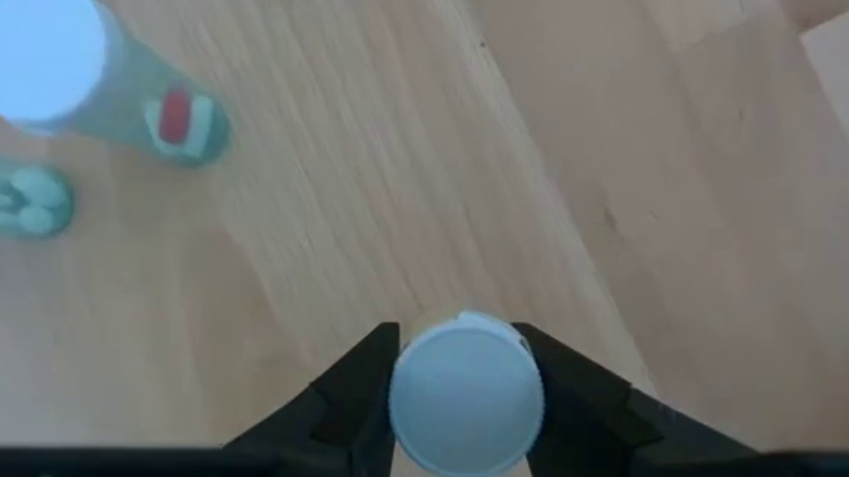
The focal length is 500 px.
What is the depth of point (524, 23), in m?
0.187
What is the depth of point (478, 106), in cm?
14.5
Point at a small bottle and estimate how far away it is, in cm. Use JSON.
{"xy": [0, 197], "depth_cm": 13.5}
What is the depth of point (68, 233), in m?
0.148
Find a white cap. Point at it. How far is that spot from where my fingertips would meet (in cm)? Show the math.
Where the fingertips would meet: pixel (463, 338), depth ≈ 10.9 cm
White cap: pixel (465, 388), depth ≈ 8.2 cm
Ahead = object depth − fingertip depth = 8.2 − 10.9 = -2.7 cm
Right of the fingertips ≈ -0.2 cm
Down from the fingertips ≈ 0.4 cm
Straight-line distance = √(ahead² + right² + down²) = √((-2.7)² + (-0.2)² + 0.4²) = 2.7 cm
